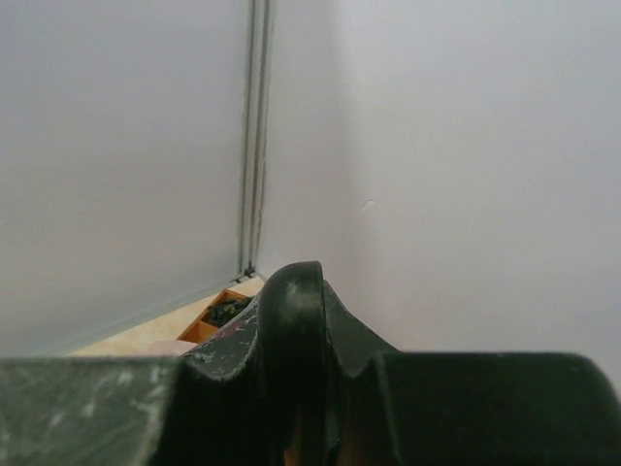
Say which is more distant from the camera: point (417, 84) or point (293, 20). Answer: Point (293, 20).
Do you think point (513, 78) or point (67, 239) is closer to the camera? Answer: Point (513, 78).
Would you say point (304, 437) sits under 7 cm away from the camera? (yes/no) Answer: No.
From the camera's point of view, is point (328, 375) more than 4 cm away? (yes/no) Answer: Yes.
